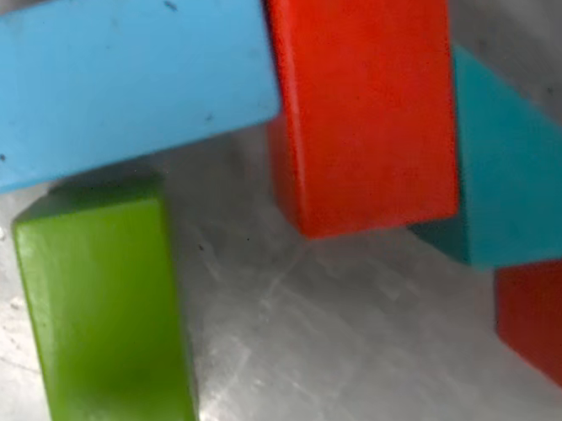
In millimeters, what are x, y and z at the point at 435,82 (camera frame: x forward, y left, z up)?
(112, -25, 21)

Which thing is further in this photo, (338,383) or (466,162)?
(338,383)

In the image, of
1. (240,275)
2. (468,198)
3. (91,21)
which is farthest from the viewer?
(240,275)

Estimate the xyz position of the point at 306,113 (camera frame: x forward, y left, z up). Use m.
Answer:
(0.108, -0.003, 0.016)

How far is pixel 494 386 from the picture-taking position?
0.529 ft

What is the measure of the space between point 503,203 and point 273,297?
5.3 cm

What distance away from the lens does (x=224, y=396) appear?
0.479 feet

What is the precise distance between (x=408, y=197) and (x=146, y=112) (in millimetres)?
51

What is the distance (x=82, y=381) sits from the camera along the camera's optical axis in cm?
10.7

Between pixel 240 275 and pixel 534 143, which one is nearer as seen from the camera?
pixel 534 143

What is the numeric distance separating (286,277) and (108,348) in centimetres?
5.1

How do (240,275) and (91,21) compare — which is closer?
(91,21)

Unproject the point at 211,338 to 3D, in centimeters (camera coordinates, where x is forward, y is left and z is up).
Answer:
(14.2, 1.8, -3.0)

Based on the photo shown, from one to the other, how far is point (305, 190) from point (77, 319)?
4.9cm

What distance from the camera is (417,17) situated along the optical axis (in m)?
0.110

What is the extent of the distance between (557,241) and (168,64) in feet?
0.262

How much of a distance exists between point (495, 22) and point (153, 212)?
8.8cm

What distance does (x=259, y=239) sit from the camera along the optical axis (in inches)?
5.54

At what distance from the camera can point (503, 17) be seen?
0.474 ft

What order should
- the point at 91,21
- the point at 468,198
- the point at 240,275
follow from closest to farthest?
the point at 91,21, the point at 468,198, the point at 240,275

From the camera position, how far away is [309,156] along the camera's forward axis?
109 mm

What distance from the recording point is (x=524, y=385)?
16.3cm

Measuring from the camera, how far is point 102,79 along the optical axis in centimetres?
10.0
